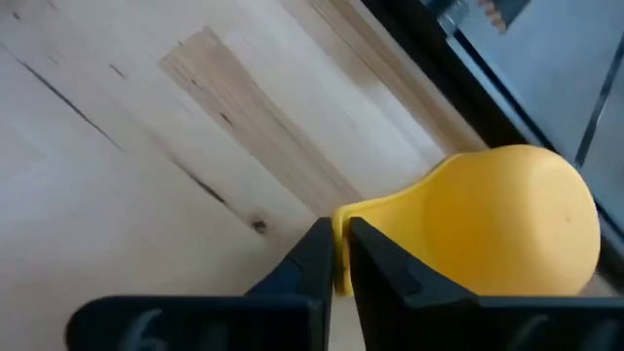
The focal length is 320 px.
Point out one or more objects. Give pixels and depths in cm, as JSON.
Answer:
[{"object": "rounded bowl", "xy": [516, 219], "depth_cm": 11.5}]

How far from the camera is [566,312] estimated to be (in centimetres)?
3.5

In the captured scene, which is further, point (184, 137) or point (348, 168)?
point (348, 168)

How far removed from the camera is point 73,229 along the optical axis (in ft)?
0.303

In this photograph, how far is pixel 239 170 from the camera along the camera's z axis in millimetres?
114

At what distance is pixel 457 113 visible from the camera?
0.161 meters

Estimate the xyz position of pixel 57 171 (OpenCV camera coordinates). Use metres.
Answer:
(-0.076, -0.002, 0.093)

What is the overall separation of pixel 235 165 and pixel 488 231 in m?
0.097

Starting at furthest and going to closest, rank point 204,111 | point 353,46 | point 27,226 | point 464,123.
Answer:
1. point 464,123
2. point 353,46
3. point 204,111
4. point 27,226

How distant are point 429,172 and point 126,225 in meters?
0.125

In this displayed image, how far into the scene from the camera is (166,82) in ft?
0.356

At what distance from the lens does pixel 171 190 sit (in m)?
0.104

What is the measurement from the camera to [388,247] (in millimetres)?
81

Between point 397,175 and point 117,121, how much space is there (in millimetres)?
109

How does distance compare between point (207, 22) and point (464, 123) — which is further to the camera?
point (464, 123)

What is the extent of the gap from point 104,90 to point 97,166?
0.082 feet

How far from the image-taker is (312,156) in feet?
0.414

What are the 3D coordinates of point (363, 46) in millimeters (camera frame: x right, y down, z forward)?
(22, -60, 144)
